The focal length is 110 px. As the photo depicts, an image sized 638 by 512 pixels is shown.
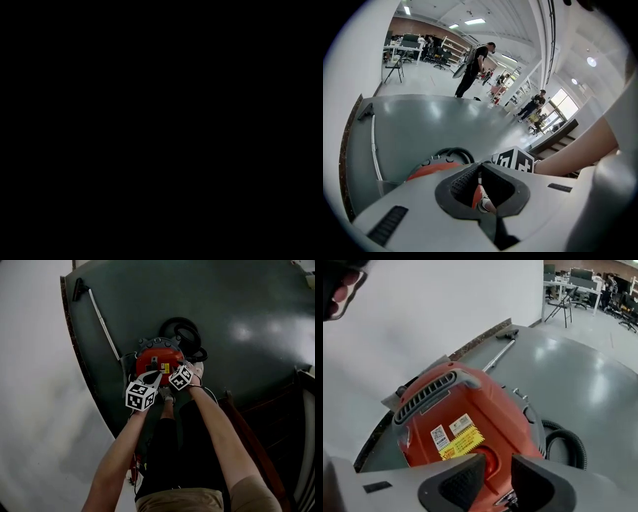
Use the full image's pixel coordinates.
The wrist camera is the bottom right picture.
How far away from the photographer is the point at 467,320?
0.948m

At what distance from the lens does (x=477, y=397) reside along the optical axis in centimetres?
17.7

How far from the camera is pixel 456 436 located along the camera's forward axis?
148 millimetres

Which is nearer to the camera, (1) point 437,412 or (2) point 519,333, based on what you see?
(1) point 437,412

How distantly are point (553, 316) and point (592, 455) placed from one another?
9.505ft

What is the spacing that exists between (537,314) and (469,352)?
1.621 m

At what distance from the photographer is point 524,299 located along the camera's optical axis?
1270 mm

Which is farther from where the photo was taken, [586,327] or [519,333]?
[586,327]

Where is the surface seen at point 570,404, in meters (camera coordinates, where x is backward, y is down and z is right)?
(-0.489, 0.097, 0.512)

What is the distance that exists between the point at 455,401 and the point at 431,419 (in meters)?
0.051

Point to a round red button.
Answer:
(489, 460)

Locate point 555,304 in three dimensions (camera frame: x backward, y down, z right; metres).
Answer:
(-1.474, -1.547, 1.258)

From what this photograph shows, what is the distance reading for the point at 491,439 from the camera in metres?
0.135

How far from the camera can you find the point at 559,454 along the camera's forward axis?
0.348m

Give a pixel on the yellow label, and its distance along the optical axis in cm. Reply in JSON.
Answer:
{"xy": [460, 441], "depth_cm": 14.2}

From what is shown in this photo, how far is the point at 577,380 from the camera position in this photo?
562 millimetres

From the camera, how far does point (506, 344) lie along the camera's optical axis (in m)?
1.020

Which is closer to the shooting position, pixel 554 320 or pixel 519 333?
pixel 519 333

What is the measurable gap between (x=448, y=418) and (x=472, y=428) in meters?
0.044
